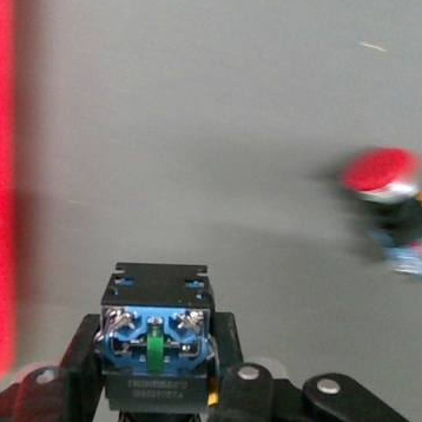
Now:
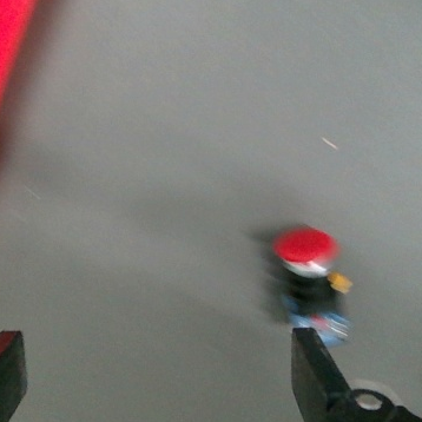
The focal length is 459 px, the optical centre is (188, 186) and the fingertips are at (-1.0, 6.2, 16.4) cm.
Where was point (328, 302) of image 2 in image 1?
out of view
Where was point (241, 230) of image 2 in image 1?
[301, 173]
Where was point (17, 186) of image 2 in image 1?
[56, 201]
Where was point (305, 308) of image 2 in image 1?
[400, 237]
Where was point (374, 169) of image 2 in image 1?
out of view
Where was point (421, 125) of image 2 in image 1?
out of view
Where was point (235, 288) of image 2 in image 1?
[313, 238]
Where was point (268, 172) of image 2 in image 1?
[311, 102]
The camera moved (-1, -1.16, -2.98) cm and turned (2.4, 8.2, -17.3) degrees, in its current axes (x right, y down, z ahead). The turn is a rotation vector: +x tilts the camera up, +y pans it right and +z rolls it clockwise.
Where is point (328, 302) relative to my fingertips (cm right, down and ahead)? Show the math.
Same point in image 1: out of view, so can't triangulate
Estimated depth: about 31.2 cm
Right of the camera = (x - centre x) * depth / focal length = (328 - 188) * 31.2 / 459 = 9.5 cm
Down from the camera = (y - centre y) * depth / focal length = (302 - 186) * 31.2 / 459 = 7.9 cm
Offset = (right, down, depth) - fingertips = (9.5, 7.9, 31.2) - (-1.0, 6.2, 16.4) = (10.5, 1.7, 14.8) cm
Between the fingers? no
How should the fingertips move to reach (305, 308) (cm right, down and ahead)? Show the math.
Same point in image 1: (400, 237)
Lens distortion: small
Without the rotation = (400, 237) rotated by (-2.4, -8.2, 17.3) degrees = (301, 302)
Parallax in y = 302 - 308 = -6 px, too small to triangulate
Estimated depth: about 31.2 cm
Right of the camera = (x - centre x) * depth / focal length = (305 - 188) * 31.2 / 459 = 8.0 cm
Down from the camera = (y - centre y) * depth / focal length = (308 - 186) * 31.2 / 459 = 8.3 cm
Offset = (right, down, depth) - fingertips = (8.0, 8.3, 31.2) - (-1.0, 6.2, 16.4) = (9.0, 2.1, 14.8) cm
Between the fingers? no
